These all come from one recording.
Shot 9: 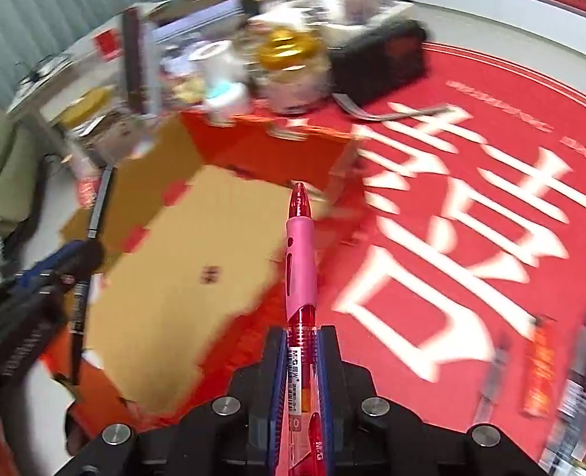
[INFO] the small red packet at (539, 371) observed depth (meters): 0.196
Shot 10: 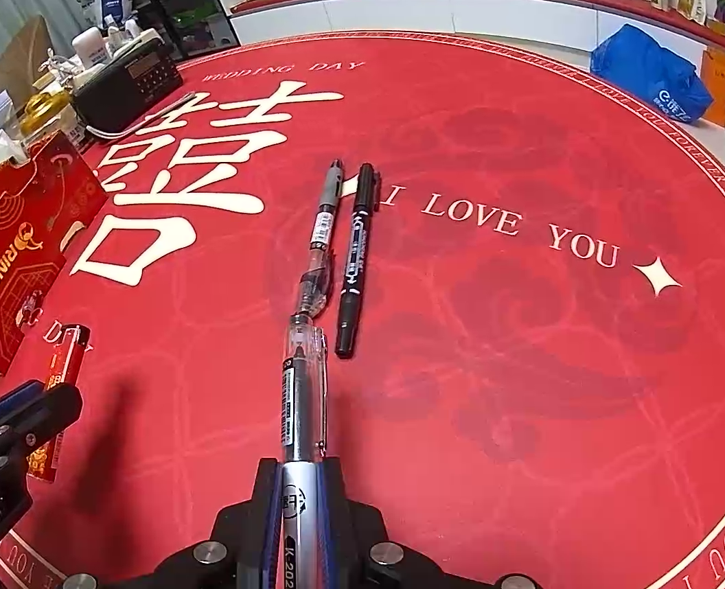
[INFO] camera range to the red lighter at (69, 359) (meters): 0.163
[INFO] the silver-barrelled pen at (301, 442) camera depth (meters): 0.116
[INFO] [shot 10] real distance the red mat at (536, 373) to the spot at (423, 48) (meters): 0.412
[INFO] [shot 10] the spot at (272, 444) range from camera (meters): 0.172
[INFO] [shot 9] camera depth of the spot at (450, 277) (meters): 0.274
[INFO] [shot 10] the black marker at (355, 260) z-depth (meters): 0.218
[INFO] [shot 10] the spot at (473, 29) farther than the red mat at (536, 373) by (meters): 1.220
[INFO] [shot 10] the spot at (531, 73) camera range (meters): 0.353
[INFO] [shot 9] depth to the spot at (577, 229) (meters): 0.258
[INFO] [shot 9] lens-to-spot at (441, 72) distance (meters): 0.467
